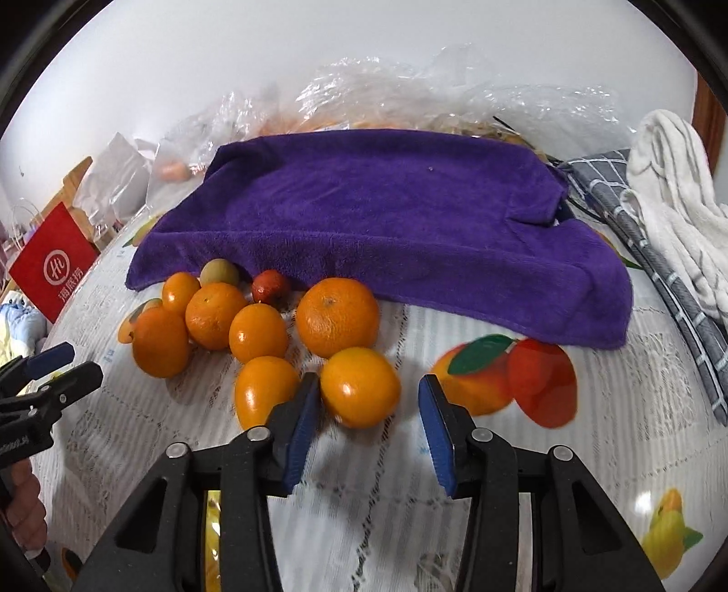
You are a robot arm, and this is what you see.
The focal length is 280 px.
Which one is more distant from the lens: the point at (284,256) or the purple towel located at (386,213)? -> the purple towel located at (386,213)
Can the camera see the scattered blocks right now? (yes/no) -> no
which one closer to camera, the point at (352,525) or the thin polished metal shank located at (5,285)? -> not in the image
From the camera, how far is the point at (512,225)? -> 190 millimetres
